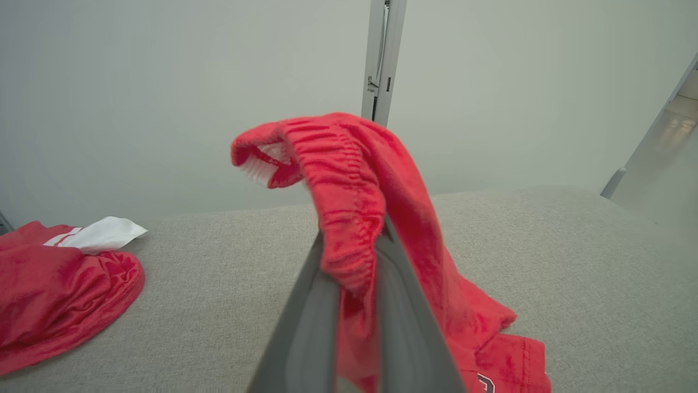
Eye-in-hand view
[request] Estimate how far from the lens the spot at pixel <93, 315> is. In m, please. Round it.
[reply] 0.24 metres
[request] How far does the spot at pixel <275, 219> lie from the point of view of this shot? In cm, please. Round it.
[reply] 40 centimetres
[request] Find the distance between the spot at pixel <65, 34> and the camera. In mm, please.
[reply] 483 millimetres
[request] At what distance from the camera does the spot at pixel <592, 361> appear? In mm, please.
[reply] 252 millimetres
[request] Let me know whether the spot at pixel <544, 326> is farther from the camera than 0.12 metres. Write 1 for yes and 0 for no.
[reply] 1
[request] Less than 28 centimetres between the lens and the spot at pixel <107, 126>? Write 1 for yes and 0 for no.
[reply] 0
